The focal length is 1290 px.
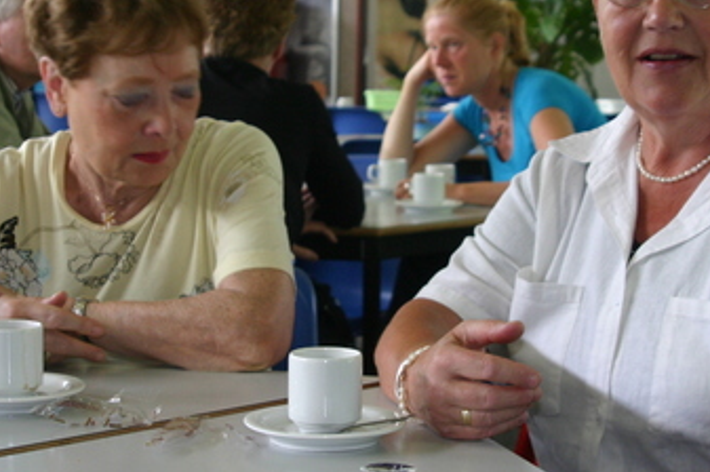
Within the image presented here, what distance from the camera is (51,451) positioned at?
140 cm

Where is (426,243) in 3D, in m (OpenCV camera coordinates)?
(0.20, 0.02, 3.56)

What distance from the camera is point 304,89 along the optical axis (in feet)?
10.7

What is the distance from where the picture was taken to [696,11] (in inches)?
64.5

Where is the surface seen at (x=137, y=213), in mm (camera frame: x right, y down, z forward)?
(-352, -36, 2089)

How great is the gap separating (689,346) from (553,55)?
18.3 ft

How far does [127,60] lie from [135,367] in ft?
1.63

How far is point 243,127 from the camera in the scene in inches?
86.5

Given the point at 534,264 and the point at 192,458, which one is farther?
the point at 534,264

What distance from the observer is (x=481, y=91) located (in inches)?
169

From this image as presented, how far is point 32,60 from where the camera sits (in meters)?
3.24

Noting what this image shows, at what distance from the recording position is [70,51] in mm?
2034

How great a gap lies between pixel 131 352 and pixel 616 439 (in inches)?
28.3

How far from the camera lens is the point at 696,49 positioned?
5.39ft

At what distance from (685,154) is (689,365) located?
318 millimetres

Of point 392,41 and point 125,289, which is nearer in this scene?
point 125,289

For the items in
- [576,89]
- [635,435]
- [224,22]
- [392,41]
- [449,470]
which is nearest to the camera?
[449,470]

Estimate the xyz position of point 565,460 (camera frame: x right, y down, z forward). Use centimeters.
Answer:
(28, 29, 169)

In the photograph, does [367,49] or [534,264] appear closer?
[534,264]

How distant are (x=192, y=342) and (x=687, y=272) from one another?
71 cm

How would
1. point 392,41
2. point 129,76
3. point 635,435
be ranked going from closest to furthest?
1. point 635,435
2. point 129,76
3. point 392,41

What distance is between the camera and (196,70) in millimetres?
2101

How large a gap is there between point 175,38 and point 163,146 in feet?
0.57
